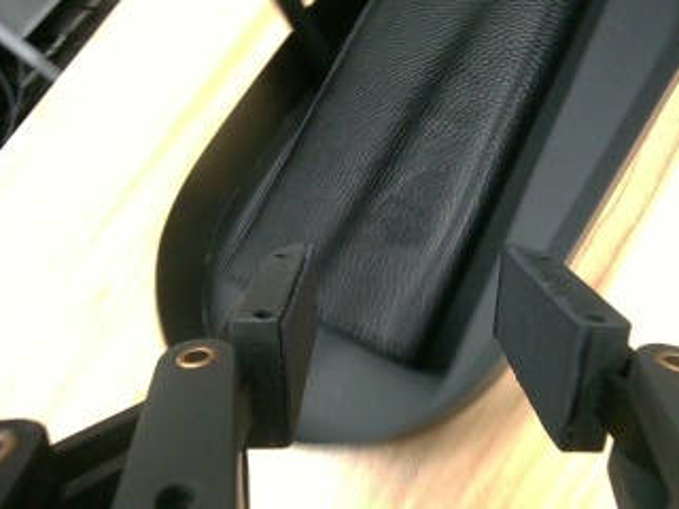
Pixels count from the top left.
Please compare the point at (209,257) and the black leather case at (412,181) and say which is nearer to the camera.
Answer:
The black leather case at (412,181) sits closer.
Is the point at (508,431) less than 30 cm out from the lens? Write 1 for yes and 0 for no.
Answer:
1
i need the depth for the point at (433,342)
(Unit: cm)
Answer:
Estimated at 16.3 cm.
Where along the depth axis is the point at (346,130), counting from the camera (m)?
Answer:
The depth is 0.200 m.
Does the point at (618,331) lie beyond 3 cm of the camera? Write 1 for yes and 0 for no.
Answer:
1
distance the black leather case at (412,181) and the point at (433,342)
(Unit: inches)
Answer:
~2.4 in
